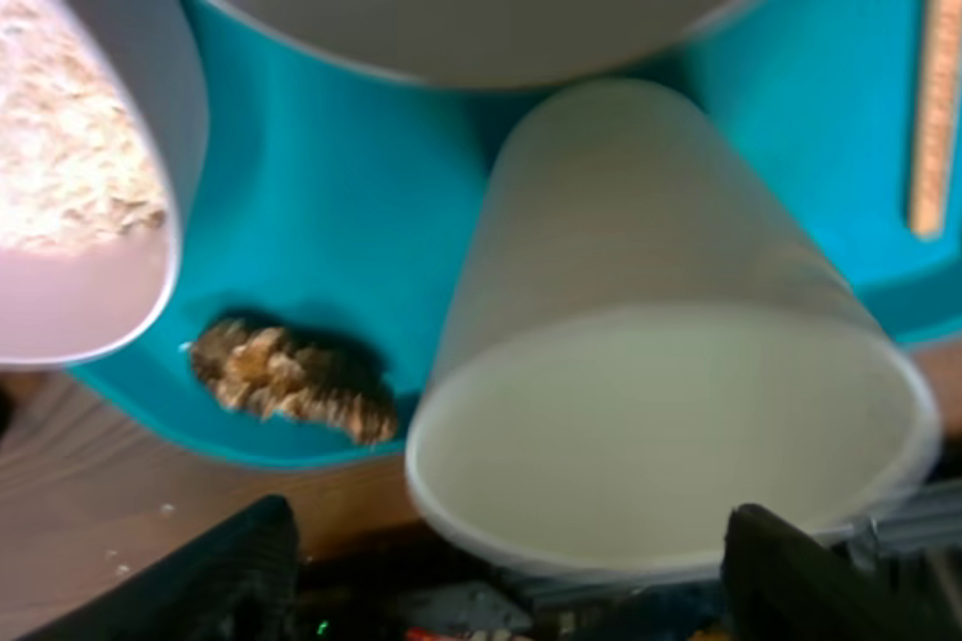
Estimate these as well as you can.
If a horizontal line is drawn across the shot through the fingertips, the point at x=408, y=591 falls below it.
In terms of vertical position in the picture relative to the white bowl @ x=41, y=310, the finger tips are further down.
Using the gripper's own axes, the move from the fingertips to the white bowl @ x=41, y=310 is 11.7 centimetres left, 1.2 centimetres up and 5.8 centimetres forward.
